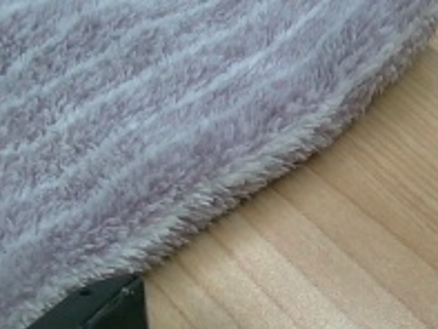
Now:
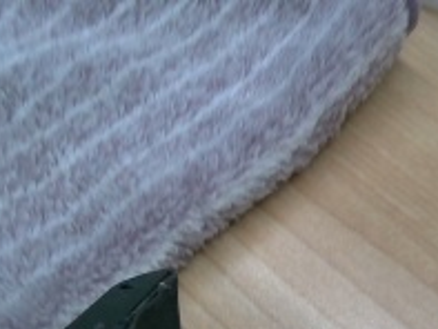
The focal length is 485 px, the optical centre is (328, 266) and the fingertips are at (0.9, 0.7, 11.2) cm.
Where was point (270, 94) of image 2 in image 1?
[293, 66]
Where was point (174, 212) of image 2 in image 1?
[182, 183]
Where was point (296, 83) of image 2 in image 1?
[324, 56]
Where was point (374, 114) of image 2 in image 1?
[401, 100]
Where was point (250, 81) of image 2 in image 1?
[271, 51]
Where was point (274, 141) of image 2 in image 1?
[296, 115]
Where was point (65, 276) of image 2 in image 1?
[54, 245]
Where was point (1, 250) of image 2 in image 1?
out of view
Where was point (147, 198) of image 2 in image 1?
[153, 166]
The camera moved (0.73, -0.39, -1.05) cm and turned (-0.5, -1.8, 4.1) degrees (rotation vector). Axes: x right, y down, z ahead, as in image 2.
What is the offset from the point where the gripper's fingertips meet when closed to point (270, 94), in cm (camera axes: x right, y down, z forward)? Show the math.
Match in image 1: (293, 66)
Lens distortion: small
Corrected for the turn = (293, 66) rotated by (0.5, 1.8, -4.1) degrees = (294, 64)
Shift in y = 64 - 94 = -30 px
Pixels from centre = 64 - 266 = -202 px
Depth = (focal length * move down - pixels from centre * move ahead) / shift = (485 * (-0.39) - (-202) * (-1.05)) / (-30) = (-189.15 - 212.1) / (-30) = -401.25 / (-30) = 13.4 cm
Right of the camera = (x - centre x) * depth / focal length = (270 - 328) * 13.4 / 485 = -1.6 cm
Down from the camera = (y - centre y) * depth / focal length = (94 - 266) * 13.4 / 485 = -4.8 cm
From the fingertips = (right, down, depth) - fingertips = (-1.6, -4.8, 13.4) - (0.9, 0.7, 11.2) = (-2.5, -5.5, 2.2) cm
Would the fingertips close on that exact spot? no
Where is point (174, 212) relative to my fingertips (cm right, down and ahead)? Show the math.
Match in image 1: (182, 183)
Lens distortion: small
Corrected for the turn = (182, 183) rotated by (0.5, 1.8, -4.1) degrees = (193, 189)
Shift in y = 189 - 212 = -23 px
Pixels from centre = 189 - 266 = -77 px
Depth = (focal length * move down - pixels from centre * move ahead) / shift = (485 * (-0.39) - (-77) * (-1.05)) / (-23) = (-189.15 - 80.85) / (-23) = -270 / (-23) = 11.7 cm
Right of the camera = (x - centre x) * depth / focal length = (174 - 328) * 11.7 / 485 = -3.7 cm
Down from the camera = (y - centre y) * depth / focal length = (212 - 266) * 11.7 / 485 = -1.3 cm
From the fingertips = (right, down, depth) - fingertips = (-3.7, -1.3, 11.7) - (0.9, 0.7, 11.2) = (-4.6, -2.0, 0.5) cm
Would the fingertips close on that exact spot? maybe
